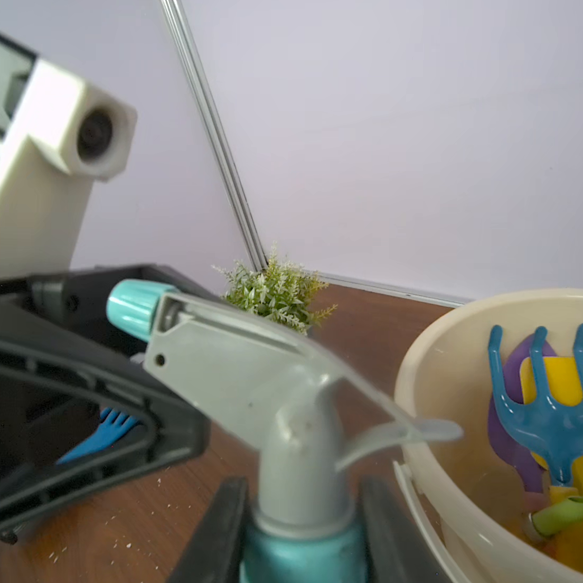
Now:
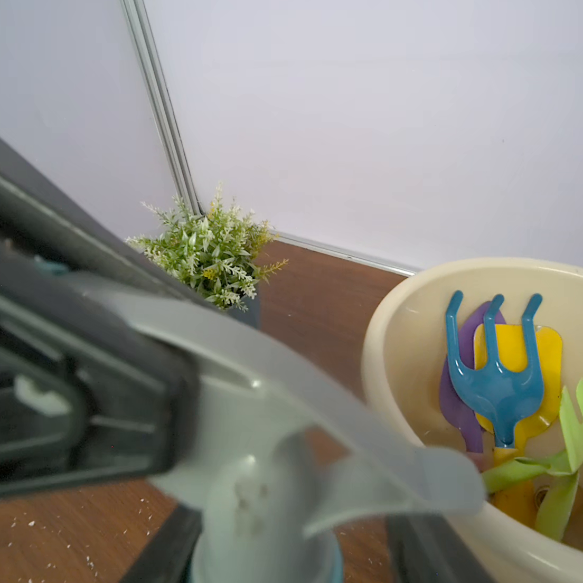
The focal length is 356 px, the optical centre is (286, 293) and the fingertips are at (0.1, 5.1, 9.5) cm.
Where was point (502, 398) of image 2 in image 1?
[556, 434]
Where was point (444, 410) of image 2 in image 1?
[496, 448]
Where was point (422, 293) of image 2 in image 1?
[461, 328]
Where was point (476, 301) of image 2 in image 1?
[519, 334]
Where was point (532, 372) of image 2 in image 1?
out of view
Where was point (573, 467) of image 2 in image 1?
out of view
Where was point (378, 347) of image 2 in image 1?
[411, 377]
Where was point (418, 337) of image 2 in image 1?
[463, 373]
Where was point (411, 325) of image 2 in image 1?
[451, 361]
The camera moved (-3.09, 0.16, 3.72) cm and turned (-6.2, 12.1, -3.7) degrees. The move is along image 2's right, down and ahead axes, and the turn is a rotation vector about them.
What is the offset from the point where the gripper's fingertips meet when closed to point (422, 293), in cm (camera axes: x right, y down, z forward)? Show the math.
Match in image 1: (461, 328)
Lens distortion: small
With the camera's turn undone = (461, 328) rotated by (6.2, -12.1, 3.7) degrees = (373, 296)
Shift in x = 373 - 422 = -49 px
Pixels from centre = 373 - 286 = 87 px
Depth = (focal length * move right - pixels from centre * move ahead) / shift = (356 * (-3.09) - 87 * 3.72) / (-49) = (-1100.04 - 323.64) / (-49) = -1423.68 / (-49) = 29.1 cm
Right of the camera = (x - centre x) * depth / focal length = (422 - 286) * 29.1 / 356 = 11.1 cm
Down from the camera = (y - centre y) * depth / focal length = (293 - 293) * 29.1 / 356 = 0.0 cm
Offset = (right, down, depth) - fingertips = (11.1, 0.0, 29.1) - (0.1, 5.1, 9.5) = (11.0, -5.1, 19.6) cm
Is that point where the fingertips would close? no
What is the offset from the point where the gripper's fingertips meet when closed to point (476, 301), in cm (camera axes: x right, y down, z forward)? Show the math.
Match in image 1: (519, 334)
Lens distortion: small
With the camera's turn undone = (519, 334) rotated by (6.2, -12.1, 3.7) degrees = (421, 304)
Shift in x = 421 - 476 = -55 px
Pixels from centre = 421 - 286 = 135 px
Depth = (focal length * move right - pixels from centre * move ahead) / shift = (356 * (-3.09) - 135 * 3.72) / (-55) = (-1100.04 - 502.2) / (-55) = -1602.24 / (-55) = 29.1 cm
Right of the camera = (x - centre x) * depth / focal length = (476 - 286) * 29.1 / 356 = 15.5 cm
Down from the camera = (y - centre y) * depth / focal length = (301 - 293) * 29.1 / 356 = 0.7 cm
Offset = (right, down, depth) - fingertips = (15.5, 0.7, 29.1) - (0.1, 5.1, 9.5) = (15.4, -4.4, 19.6) cm
Is that point where the fingertips would close? no
